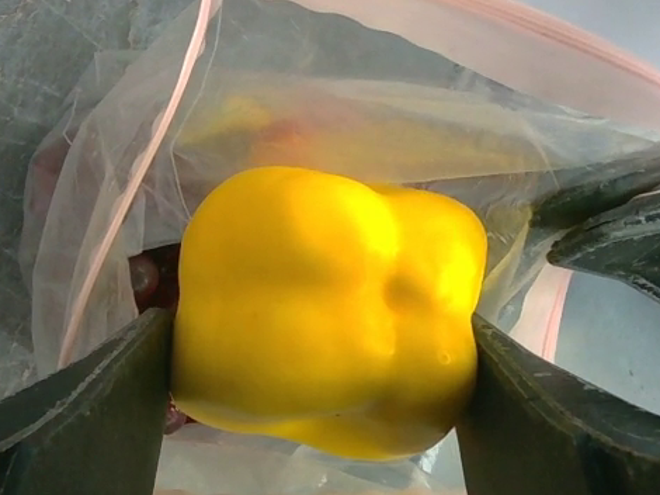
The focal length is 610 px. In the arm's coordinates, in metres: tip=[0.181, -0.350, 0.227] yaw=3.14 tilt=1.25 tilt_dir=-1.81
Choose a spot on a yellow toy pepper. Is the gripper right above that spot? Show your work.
Yellow toy pepper: at (330, 307)
Going straight down, the gripper lands at: (309, 319)
Offset right in the picture: about -0.019 m, after correcting for the viewing angle (in raw pixels, the point is right of the landing spot)
Offset up in the picture: about -0.004 m
Picture right, in the arm's axes = (cos(yaw), sin(yaw)) = (cos(3.14), sin(3.14)) = (-1.000, 0.002)
Picture up, in the arm's axes = (-sin(yaw), cos(yaw)) = (-0.002, -1.000)
Move = offset right * picture right + offset up * picture up = -0.019 * (-1.000, 0.002) + (-0.004) * (-0.002, -1.000) = (0.019, 0.004) m
Goal = tip + move = (0.181, -0.350) + (0.019, 0.004) = (0.200, -0.346) m
Length of the move = sqrt(0.019^2 + 0.004^2) = 0.019 m
Lined up (within 0.02 m)? 0.019 < 0.02, so yes
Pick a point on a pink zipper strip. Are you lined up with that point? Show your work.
Pink zipper strip: at (497, 24)
Going straight down, the gripper lands at: (309, 319)
Offset right in the picture: about -0.005 m, after correcting for the viewing angle (in raw pixels, the point is right of the landing spot)
Offset up in the picture: about 0.043 m
Picture right, in the arm's axes = (cos(yaw), sin(yaw)) = (cos(3.14), sin(3.14)) = (-1.000, 0.002)
Picture up, in the arm's axes = (-sin(yaw), cos(yaw)) = (-0.002, -1.000)
Move = offset right * picture right + offset up * picture up = -0.005 * (-1.000, 0.002) + 0.043 * (-0.002, -1.000) = (0.005, -0.043) m
Goal = tip + move = (0.181, -0.350) + (0.005, -0.043) = (0.186, -0.393) m
Length of the move = sqrt(0.005^2 + (-0.043)^2) = 0.043 m
Lined up (within 0.02 m)? 0.043 >= 0.02, so no
